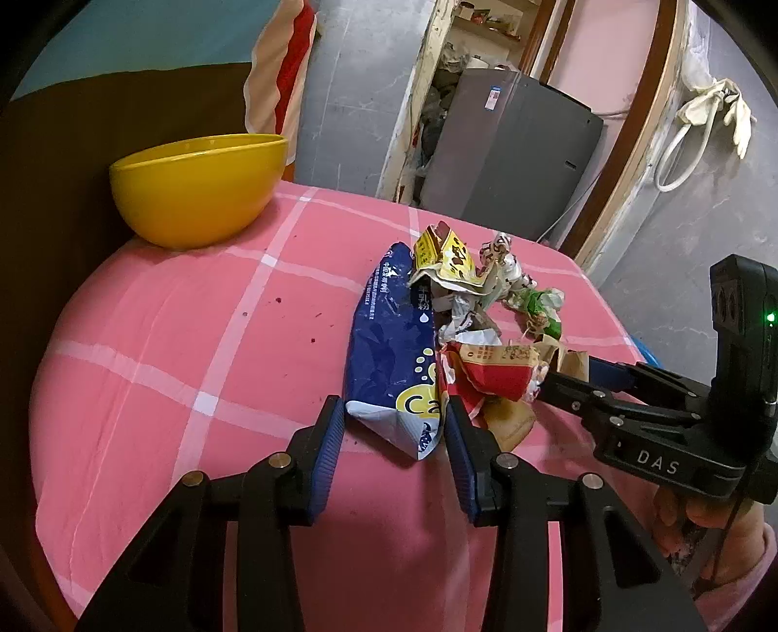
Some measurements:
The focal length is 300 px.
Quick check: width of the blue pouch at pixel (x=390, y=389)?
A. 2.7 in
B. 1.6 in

B.

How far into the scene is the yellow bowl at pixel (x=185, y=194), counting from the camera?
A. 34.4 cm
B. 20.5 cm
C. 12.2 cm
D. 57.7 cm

C.

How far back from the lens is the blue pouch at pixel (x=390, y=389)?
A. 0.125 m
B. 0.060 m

A.

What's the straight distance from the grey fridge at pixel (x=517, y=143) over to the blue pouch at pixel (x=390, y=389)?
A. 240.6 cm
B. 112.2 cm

B.

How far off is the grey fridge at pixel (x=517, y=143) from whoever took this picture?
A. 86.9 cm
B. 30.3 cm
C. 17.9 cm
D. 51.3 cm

A.

